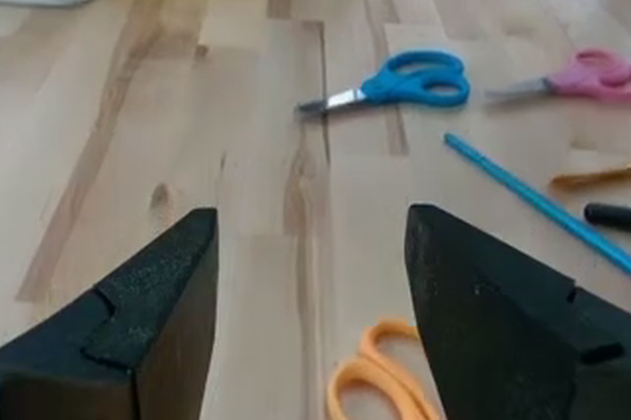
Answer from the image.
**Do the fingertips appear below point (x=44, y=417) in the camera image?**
no

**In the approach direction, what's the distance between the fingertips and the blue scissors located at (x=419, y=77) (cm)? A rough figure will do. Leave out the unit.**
29

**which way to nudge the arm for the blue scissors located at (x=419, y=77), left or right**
right

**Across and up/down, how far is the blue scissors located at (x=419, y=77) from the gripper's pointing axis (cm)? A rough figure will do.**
right by 9 / down by 5

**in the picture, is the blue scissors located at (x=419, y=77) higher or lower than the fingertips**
higher

